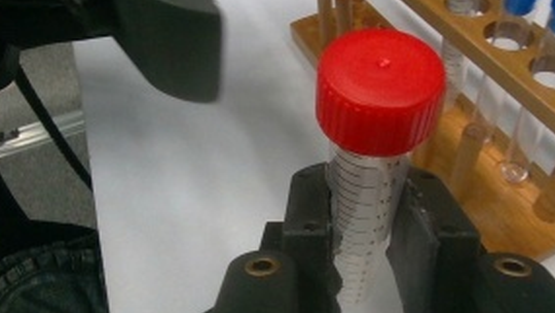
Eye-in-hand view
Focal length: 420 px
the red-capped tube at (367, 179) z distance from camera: 7 centimeters.
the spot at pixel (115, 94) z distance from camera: 34 centimeters.
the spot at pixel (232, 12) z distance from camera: 39 centimeters.
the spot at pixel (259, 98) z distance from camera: 31 centimeters.
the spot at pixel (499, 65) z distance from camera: 18 centimeters.
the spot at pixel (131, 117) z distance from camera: 32 centimeters.
